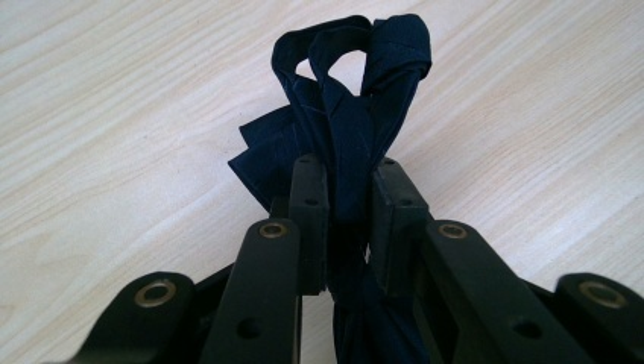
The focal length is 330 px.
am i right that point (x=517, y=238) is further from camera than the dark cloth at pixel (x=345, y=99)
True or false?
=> true
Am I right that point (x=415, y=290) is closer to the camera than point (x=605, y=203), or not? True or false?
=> true
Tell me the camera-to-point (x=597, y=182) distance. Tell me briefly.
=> 0.158 m from the camera.
